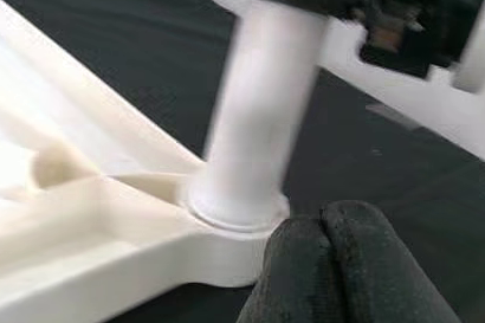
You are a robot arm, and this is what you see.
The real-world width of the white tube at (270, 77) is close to 0.038 m.
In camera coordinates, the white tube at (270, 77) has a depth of 0.198 m.
